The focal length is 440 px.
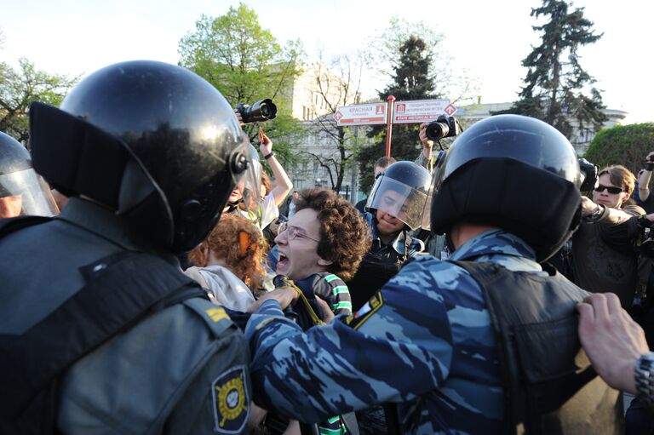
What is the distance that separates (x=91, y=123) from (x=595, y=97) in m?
34.2

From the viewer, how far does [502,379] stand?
45.3 inches

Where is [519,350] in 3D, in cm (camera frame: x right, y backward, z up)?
(50, -114, -35)

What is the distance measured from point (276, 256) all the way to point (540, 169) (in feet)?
5.92

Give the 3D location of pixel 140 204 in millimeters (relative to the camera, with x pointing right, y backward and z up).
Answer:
(-448, -1045, 31)

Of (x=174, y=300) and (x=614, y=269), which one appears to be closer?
(x=174, y=300)

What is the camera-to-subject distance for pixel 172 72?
117cm

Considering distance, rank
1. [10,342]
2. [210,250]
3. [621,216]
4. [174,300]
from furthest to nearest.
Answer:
[621,216] > [210,250] > [174,300] > [10,342]

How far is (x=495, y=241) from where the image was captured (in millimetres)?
1412

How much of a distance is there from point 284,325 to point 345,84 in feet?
105

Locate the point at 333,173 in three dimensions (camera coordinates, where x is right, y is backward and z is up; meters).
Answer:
(0.55, -37.34, 3.80)

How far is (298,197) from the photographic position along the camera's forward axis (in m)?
2.74

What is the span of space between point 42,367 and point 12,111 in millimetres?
27360

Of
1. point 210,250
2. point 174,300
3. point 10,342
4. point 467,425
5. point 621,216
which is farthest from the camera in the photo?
point 621,216

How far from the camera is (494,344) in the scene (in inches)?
45.7

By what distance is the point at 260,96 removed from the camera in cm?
2666

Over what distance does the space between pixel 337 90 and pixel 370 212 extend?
1170 inches

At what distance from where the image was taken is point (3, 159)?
2086 mm

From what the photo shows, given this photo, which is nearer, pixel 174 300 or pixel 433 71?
pixel 174 300

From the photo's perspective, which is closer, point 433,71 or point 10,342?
point 10,342

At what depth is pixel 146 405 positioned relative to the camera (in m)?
0.89

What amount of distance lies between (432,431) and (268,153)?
3.20 meters

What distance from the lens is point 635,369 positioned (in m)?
1.12
